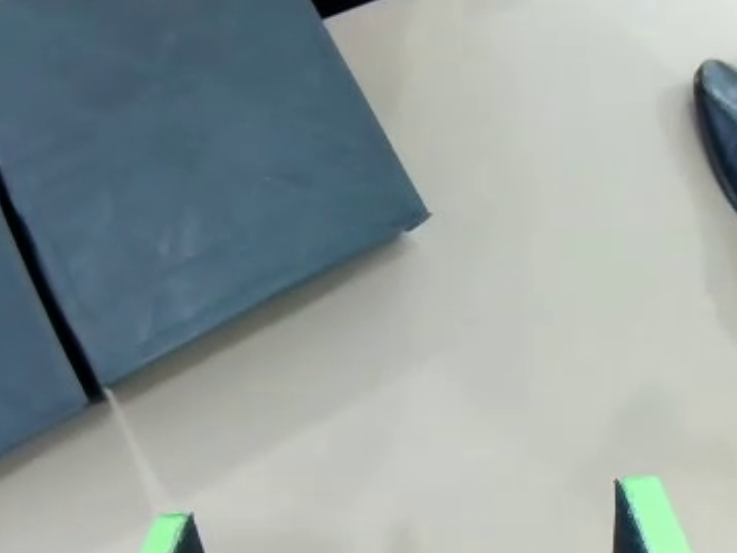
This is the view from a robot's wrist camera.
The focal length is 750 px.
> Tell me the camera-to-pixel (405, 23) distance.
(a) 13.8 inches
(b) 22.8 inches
(b)
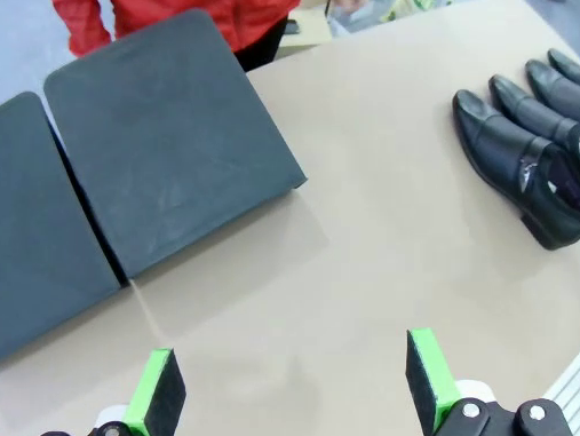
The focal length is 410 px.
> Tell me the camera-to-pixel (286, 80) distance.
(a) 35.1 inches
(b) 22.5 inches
(b)
